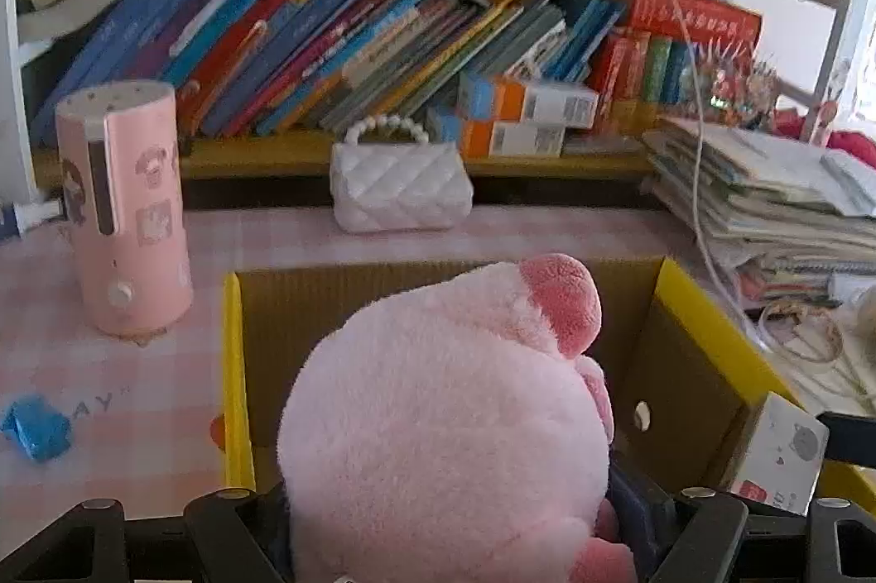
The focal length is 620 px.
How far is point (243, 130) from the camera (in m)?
0.618
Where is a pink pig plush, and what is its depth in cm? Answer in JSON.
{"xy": [447, 429], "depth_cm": 10.3}
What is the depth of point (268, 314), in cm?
28.9
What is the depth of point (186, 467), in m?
0.321
